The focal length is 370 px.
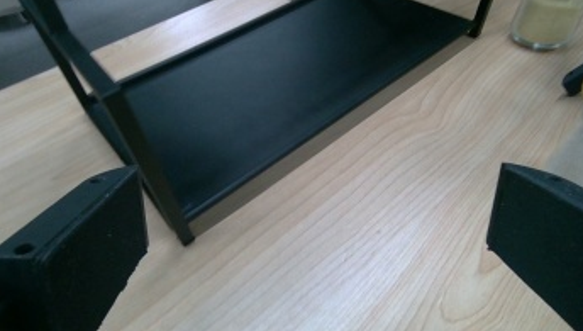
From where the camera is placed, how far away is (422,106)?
33.4 centimetres

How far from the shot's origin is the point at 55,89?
37.5cm

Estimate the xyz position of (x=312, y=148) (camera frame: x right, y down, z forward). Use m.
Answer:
(0.017, -0.014, 0.304)

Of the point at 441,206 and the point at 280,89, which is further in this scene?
the point at 280,89

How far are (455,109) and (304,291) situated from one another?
21.2cm

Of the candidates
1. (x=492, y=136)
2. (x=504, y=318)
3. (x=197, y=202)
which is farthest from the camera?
(x=492, y=136)

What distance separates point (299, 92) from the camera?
33.4cm

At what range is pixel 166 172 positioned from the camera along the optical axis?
0.28 meters

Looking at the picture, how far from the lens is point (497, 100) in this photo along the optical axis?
1.095 ft

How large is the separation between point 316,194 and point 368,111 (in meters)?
0.10

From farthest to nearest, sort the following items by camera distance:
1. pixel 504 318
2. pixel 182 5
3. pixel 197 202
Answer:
1. pixel 182 5
2. pixel 197 202
3. pixel 504 318

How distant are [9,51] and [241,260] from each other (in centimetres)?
223.1

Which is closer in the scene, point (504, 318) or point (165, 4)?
point (504, 318)

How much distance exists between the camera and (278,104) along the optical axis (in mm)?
324

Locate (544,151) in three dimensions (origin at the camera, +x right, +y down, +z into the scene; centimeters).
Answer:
(19.6, -1.1, 29.1)

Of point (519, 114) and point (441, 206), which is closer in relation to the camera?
point (441, 206)

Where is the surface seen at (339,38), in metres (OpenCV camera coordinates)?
(0.051, -0.136, 0.393)

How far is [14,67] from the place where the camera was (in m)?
1.73

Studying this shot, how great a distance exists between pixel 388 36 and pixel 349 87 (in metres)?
0.10

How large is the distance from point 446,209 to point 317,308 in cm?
11.4

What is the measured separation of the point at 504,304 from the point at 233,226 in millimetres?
171

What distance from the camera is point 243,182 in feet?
0.88

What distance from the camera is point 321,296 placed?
0.730ft
